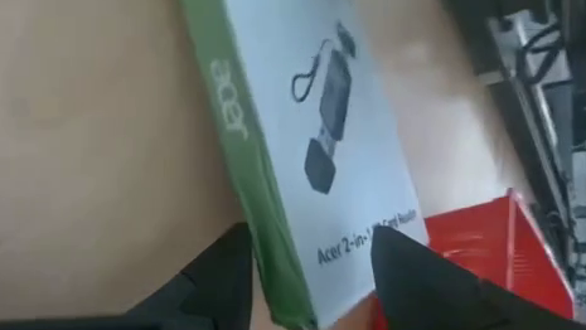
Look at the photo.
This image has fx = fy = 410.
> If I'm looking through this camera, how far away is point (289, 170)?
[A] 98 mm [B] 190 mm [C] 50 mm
[A]
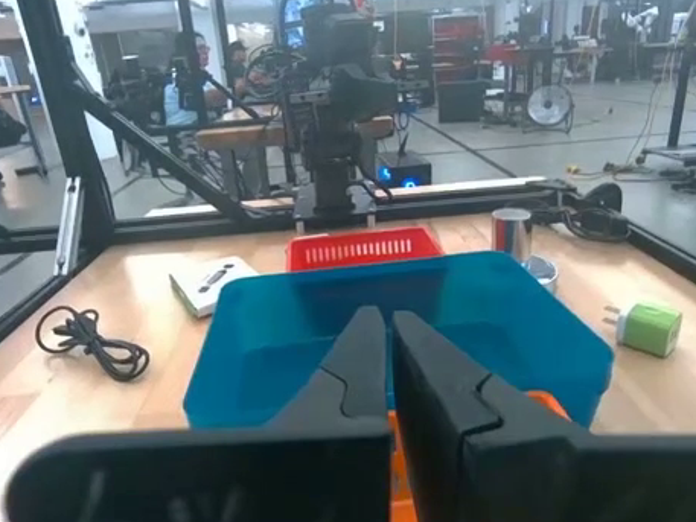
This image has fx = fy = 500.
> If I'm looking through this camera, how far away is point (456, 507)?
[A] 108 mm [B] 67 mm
[B]
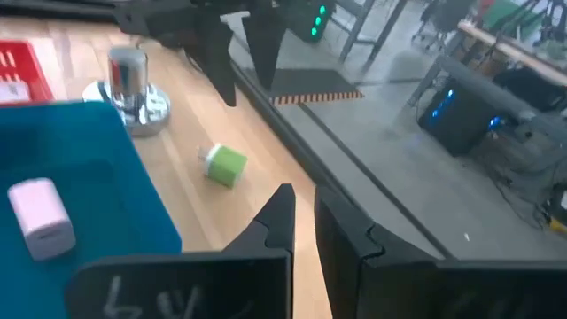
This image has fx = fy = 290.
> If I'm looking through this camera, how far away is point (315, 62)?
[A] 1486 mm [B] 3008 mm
[B]
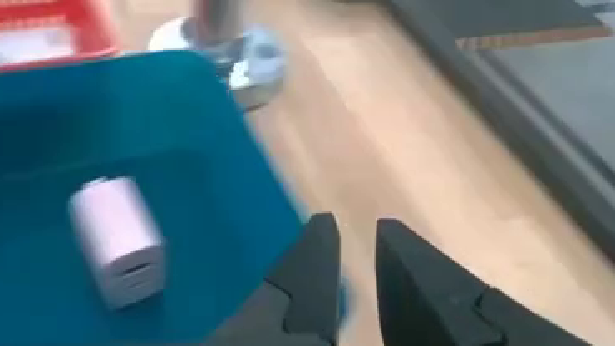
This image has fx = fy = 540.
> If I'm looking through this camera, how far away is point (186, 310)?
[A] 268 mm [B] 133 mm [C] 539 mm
[A]
